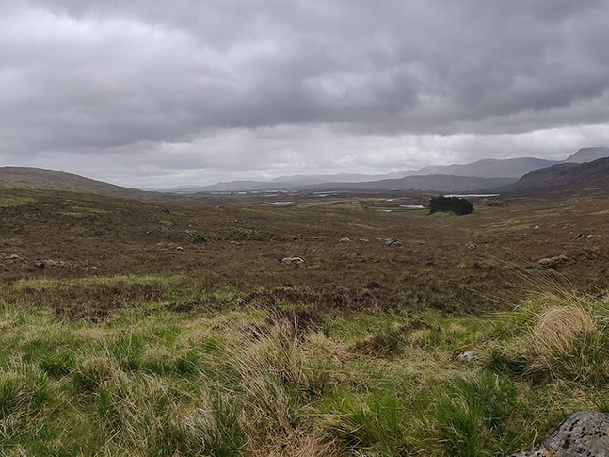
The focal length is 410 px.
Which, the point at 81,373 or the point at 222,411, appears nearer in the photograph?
the point at 222,411

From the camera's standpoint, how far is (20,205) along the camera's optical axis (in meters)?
50.6

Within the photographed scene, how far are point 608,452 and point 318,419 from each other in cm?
237

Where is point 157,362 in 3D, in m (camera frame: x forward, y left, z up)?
(6.56, 2.26, -2.08)

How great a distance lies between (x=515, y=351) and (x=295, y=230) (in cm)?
4972

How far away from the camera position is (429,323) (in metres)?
12.7

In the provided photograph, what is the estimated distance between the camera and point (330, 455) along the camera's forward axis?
3618mm

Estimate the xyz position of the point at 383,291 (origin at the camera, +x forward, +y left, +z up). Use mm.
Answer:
(18653, -3663, -2897)

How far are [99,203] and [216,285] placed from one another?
4736cm

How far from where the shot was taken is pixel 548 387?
416cm

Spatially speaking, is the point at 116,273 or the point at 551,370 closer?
the point at 551,370

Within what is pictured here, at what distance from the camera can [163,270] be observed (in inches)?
979

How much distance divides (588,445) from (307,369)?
297 centimetres

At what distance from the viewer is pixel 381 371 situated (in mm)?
5437

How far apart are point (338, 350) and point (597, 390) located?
3.84m

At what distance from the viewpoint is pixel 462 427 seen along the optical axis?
3.44 metres

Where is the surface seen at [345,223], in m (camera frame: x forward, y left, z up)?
(68.12, -7.05, 0.75)

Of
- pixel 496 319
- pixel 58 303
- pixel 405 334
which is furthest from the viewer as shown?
pixel 58 303

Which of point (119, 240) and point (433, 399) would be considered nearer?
point (433, 399)

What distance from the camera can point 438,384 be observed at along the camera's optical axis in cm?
448

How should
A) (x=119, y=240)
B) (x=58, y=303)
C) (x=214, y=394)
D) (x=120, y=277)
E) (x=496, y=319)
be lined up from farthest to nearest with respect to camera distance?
1. (x=119, y=240)
2. (x=120, y=277)
3. (x=58, y=303)
4. (x=496, y=319)
5. (x=214, y=394)

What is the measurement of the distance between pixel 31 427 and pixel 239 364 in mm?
2242

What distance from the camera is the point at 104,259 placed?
1142 inches
